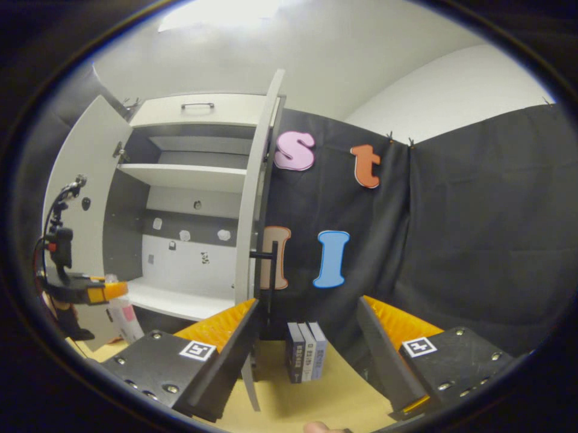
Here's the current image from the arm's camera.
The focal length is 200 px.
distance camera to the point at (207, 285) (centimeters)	70
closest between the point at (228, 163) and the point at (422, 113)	point at (228, 163)
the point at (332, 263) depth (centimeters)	83
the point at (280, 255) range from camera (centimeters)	81
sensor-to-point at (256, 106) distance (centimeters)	48
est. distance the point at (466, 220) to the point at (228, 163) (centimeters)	99
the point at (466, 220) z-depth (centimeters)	51
